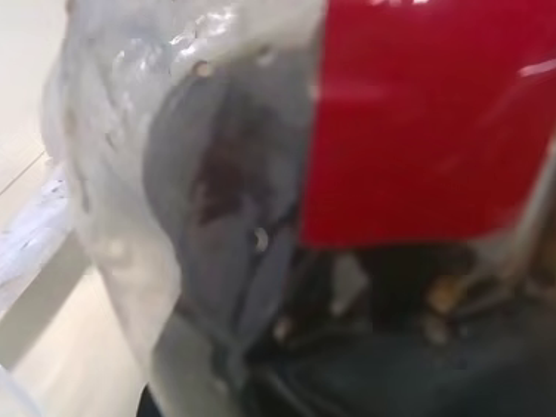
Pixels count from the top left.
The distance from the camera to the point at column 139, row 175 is 13 centimeters.
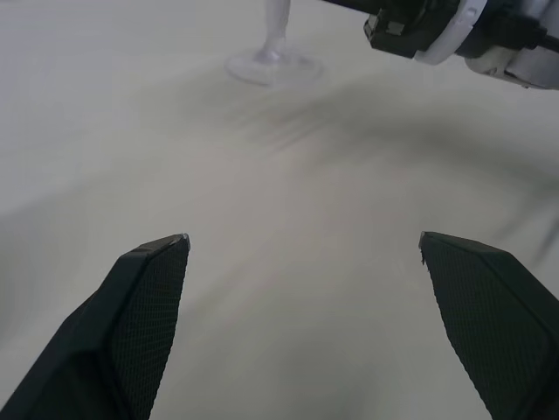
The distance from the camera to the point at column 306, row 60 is 37 centimeters.
